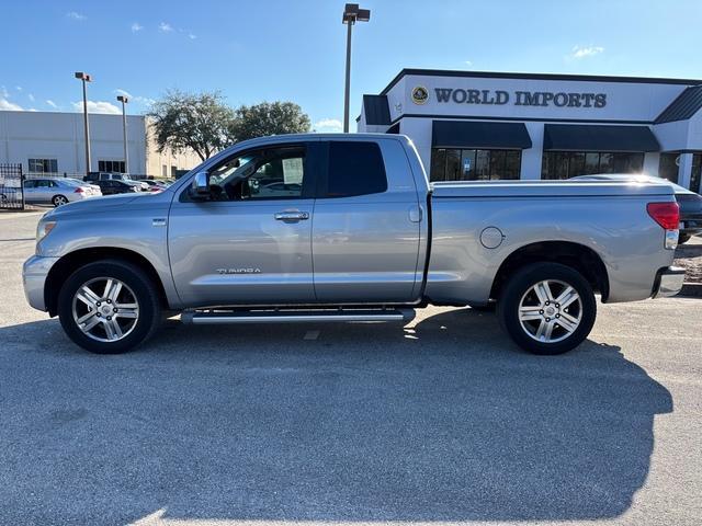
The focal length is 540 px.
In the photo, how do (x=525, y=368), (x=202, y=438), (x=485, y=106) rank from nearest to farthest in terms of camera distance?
(x=202, y=438) < (x=525, y=368) < (x=485, y=106)

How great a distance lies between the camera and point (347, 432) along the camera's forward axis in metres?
3.53

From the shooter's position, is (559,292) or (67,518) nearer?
(67,518)

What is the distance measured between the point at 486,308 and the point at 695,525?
393cm

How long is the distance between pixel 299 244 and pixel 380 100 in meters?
25.4

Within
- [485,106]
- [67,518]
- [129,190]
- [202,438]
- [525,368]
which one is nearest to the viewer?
[67,518]

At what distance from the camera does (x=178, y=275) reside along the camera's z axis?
4859mm

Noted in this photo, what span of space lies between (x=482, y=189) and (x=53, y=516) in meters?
3.97

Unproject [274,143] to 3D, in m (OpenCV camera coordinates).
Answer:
(-0.71, -1.12, 5.02)

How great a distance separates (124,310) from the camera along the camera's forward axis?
16.2 feet

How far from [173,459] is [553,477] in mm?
2190

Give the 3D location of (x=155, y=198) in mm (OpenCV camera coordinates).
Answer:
(-1786, -585, 4902)

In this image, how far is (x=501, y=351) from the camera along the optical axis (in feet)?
17.2

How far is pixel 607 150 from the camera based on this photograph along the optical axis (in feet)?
80.5

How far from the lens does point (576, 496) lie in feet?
9.30

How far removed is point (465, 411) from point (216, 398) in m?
1.85

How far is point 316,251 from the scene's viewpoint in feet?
15.9

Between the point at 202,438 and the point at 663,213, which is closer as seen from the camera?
the point at 202,438

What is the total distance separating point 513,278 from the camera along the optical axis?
493 centimetres

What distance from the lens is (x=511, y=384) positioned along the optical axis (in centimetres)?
439

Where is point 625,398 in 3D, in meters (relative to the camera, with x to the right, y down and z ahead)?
(2.11, 1.04, 4.13)

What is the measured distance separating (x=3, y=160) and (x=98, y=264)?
66136 mm

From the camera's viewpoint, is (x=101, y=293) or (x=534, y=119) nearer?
(x=101, y=293)
